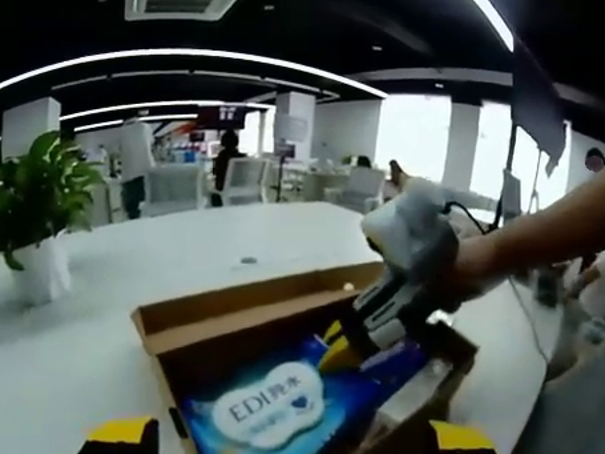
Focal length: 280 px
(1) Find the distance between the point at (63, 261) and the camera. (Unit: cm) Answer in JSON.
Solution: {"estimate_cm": 43.3}
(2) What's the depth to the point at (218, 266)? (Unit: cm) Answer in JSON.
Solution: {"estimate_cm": 59.0}
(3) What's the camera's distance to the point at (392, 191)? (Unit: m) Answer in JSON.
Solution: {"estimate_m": 4.313}
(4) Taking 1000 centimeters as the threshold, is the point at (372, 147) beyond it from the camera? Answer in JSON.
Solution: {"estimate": false}
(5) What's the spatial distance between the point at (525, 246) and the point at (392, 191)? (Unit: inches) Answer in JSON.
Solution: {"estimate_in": 170.3}
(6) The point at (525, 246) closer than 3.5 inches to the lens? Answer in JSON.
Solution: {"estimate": false}
